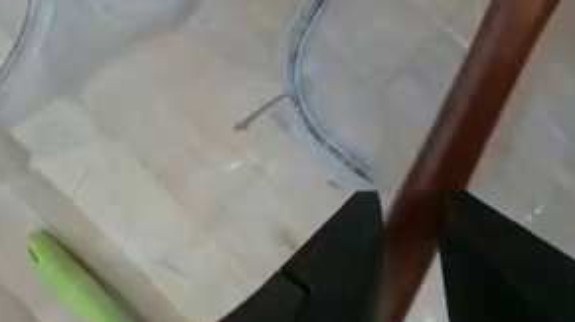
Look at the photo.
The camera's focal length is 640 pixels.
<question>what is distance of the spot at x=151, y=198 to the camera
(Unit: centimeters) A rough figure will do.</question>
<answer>24</answer>
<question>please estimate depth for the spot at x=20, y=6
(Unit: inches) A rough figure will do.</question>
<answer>9</answer>
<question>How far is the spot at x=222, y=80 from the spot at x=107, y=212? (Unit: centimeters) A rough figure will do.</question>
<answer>9</answer>
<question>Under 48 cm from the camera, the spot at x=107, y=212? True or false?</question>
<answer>True.</answer>
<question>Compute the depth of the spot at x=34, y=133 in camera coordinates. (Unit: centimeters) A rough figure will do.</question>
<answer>26</answer>
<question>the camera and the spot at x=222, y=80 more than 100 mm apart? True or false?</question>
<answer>True.</answer>
